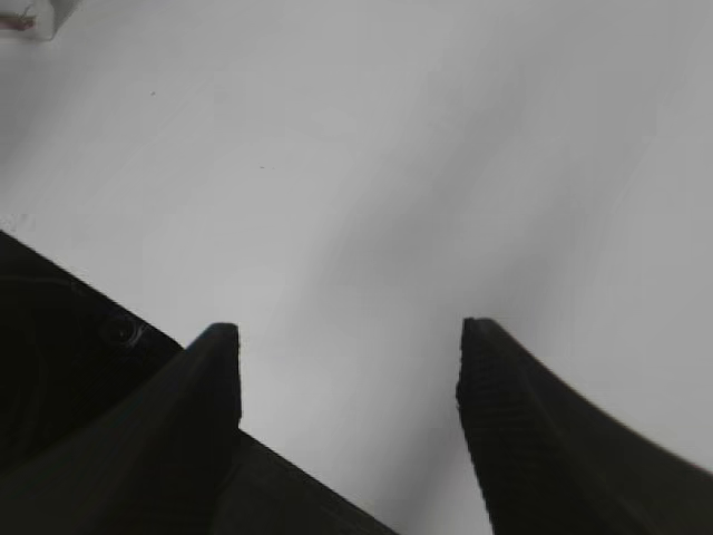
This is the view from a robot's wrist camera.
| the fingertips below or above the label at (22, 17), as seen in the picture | below |
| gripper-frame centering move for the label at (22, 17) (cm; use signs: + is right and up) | (-22.4, 6.1) |
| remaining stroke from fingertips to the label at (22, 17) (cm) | 32.2 |
